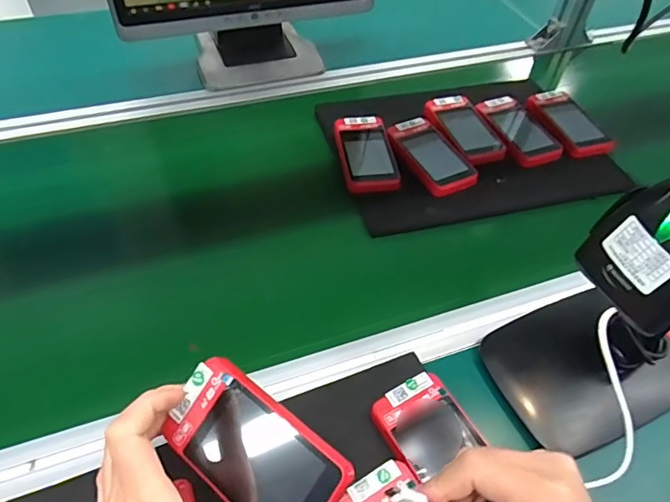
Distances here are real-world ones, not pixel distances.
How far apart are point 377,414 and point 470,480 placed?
0.122m

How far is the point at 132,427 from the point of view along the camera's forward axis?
262mm

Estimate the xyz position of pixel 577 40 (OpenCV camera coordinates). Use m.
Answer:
(0.418, -0.363, 0.842)

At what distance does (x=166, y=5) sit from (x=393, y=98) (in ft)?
1.191

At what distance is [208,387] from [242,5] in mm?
583

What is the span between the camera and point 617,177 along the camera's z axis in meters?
0.616

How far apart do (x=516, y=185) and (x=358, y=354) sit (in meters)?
0.310

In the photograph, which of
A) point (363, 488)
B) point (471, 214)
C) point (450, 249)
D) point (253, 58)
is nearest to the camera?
point (363, 488)

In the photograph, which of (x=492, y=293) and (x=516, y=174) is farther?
(x=492, y=293)

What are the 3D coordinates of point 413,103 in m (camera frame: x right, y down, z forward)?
(0.130, -0.243, 0.806)

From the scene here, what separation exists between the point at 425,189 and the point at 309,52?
0.337 metres

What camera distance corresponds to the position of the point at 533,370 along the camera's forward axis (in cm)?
44.4

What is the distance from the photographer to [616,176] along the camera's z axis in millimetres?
618

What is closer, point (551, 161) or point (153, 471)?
point (153, 471)

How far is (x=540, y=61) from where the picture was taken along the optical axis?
2.855ft

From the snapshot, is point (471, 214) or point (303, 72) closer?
point (471, 214)

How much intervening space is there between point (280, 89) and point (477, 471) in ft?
2.008

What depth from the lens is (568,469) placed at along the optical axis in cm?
26.9

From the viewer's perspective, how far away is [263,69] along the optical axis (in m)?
0.734

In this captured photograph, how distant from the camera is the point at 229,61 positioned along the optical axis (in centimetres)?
72.9

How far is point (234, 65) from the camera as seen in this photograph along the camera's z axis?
0.730 meters

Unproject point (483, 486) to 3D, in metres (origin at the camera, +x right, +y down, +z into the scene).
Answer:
(0.080, 0.126, 0.261)

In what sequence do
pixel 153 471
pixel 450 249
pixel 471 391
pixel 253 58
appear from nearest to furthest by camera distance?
pixel 153 471, pixel 471 391, pixel 253 58, pixel 450 249
